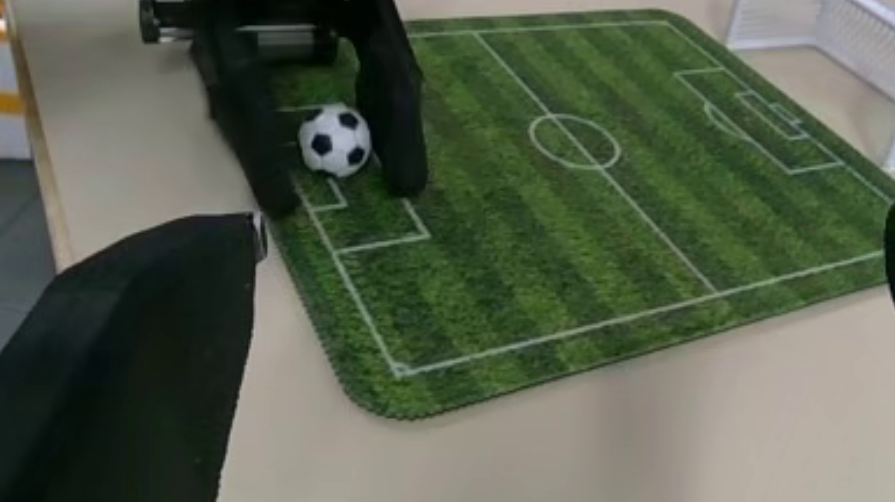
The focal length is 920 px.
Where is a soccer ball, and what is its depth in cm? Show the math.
Position in the image: (335, 133)
Opposite edges: (327, 105), (342, 178)
Size in the image = √((342 - 327)² + (178 - 105)²) = 75 px
Physical size ≈ 2.4 cm
Depth = focal length × physical size / size in the image = 920 × 2.4 / 75 = 29.4 cm
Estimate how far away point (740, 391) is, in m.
0.26
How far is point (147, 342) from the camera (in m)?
0.07
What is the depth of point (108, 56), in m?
0.34
